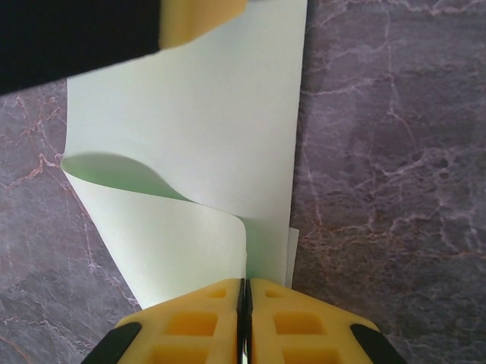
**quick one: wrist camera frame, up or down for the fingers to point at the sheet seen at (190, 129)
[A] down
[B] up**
[B] up

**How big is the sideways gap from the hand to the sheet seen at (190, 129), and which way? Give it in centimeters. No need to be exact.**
Left by 2 cm.

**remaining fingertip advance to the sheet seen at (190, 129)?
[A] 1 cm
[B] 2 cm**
[B] 2 cm

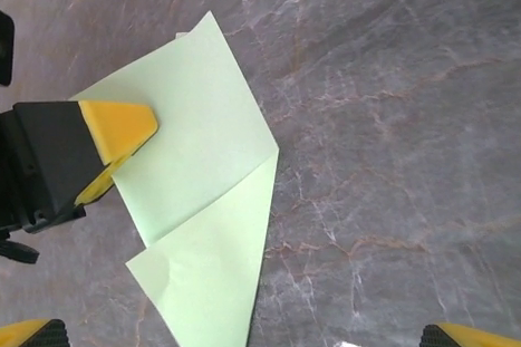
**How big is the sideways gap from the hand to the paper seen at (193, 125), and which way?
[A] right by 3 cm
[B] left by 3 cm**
[B] left by 3 cm

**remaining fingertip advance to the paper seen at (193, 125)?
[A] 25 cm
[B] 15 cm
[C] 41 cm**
[B] 15 cm

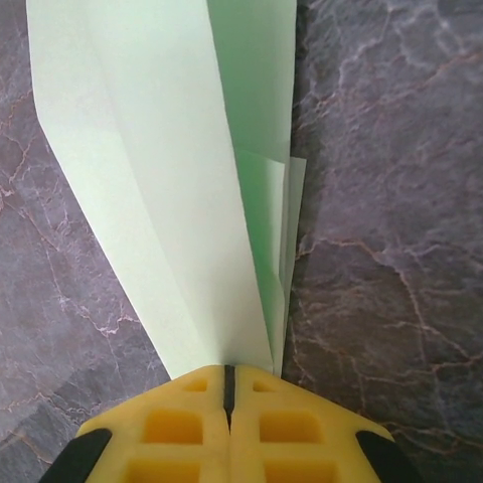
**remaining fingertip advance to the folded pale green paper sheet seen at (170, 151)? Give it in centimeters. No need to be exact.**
2 cm.

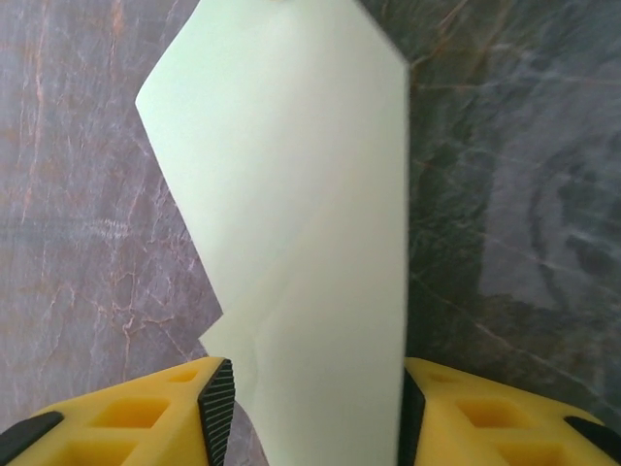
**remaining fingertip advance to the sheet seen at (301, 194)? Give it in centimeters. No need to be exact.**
4 cm.

